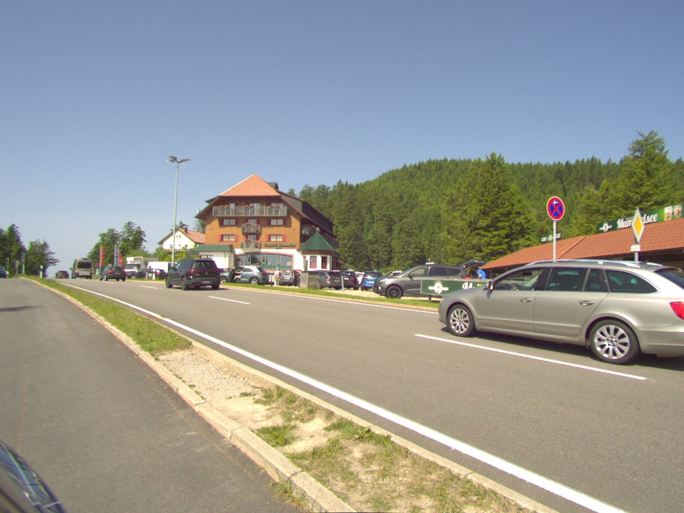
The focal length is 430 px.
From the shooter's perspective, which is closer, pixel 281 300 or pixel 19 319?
pixel 19 319

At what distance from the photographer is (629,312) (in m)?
5.80

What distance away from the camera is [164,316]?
37.7 ft

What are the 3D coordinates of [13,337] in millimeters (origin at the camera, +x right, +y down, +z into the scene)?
(-6550, 1557, 8719)

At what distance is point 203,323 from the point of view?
1010 cm

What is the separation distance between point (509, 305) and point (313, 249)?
68.6 meters

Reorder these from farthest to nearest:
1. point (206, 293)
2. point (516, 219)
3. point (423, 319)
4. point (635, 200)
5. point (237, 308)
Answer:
point (516, 219)
point (635, 200)
point (206, 293)
point (237, 308)
point (423, 319)

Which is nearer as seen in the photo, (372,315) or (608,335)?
(608,335)

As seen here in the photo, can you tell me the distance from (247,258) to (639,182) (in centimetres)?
6364

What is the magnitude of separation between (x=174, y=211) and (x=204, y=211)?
140 feet

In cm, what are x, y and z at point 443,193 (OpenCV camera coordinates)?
(1807, -1101, 7570)

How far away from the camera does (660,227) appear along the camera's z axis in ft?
103

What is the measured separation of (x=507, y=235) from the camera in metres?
67.6

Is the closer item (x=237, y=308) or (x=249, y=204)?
(x=237, y=308)

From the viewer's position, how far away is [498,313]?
7524mm

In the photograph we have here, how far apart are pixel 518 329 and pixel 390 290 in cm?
1131

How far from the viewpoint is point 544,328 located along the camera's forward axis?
22.5ft

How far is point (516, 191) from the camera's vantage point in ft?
226

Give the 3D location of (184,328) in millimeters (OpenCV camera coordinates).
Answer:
(-3390, 1513, 9313)

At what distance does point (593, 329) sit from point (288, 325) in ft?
20.1

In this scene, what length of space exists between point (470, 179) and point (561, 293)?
67.0m

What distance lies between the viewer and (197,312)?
41.1ft

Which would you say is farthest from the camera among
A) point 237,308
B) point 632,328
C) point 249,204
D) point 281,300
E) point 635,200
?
point 249,204
